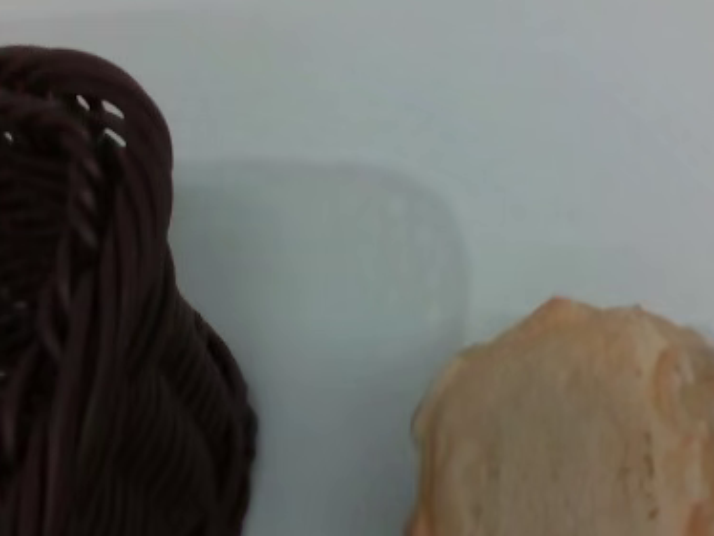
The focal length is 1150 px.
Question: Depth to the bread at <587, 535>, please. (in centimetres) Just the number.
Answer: 19.1

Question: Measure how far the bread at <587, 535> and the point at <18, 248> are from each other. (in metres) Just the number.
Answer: 0.143

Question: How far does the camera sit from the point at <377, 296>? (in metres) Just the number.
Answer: 0.284

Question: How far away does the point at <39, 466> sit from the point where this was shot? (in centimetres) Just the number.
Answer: 16.9

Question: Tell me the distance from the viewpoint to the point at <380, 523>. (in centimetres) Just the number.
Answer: 25.3

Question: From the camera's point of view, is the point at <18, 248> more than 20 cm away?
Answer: Yes.

